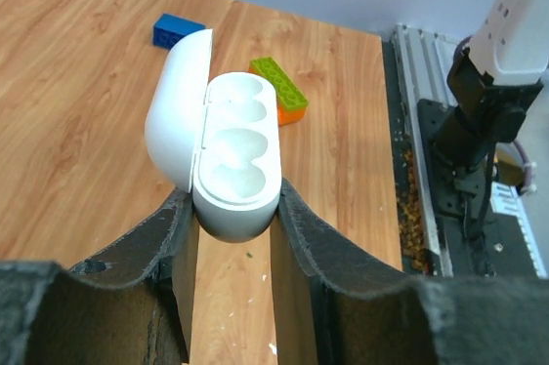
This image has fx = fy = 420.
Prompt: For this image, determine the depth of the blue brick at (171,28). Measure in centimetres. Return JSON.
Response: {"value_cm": 58.0}

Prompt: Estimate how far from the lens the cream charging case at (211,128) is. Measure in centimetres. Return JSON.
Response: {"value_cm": 12.0}

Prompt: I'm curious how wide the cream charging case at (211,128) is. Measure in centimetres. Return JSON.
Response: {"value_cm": 5.2}

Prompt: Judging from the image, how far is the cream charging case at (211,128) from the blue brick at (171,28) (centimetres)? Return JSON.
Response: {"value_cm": 49.0}

